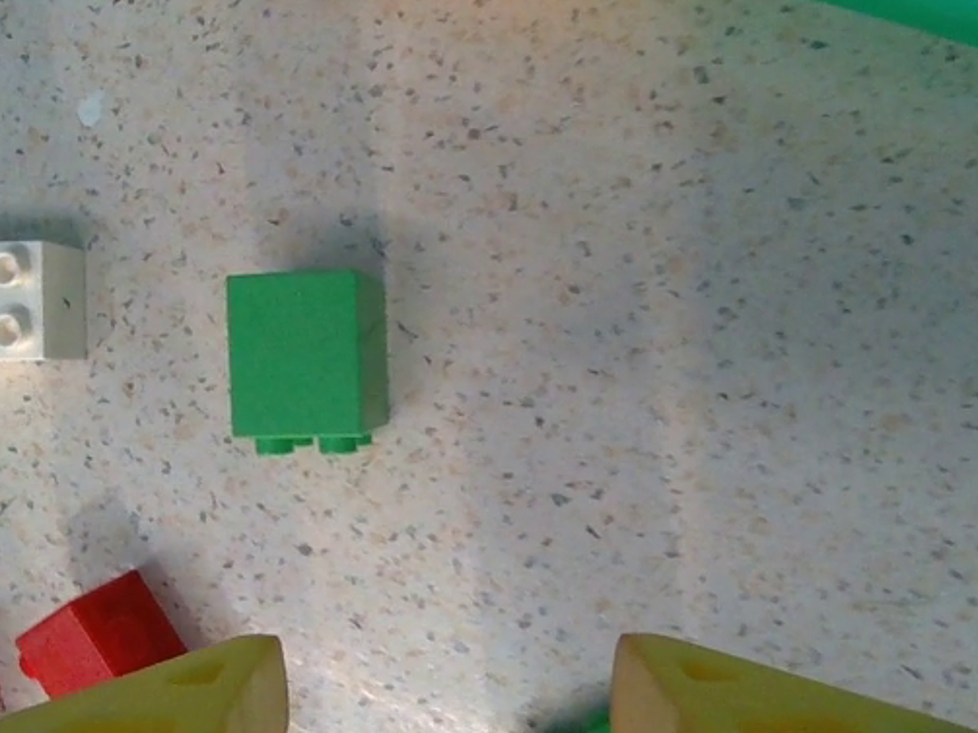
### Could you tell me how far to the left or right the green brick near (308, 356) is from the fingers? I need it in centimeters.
3.1 cm to the left or so.

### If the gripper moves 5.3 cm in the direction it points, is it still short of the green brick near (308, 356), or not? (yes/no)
Yes

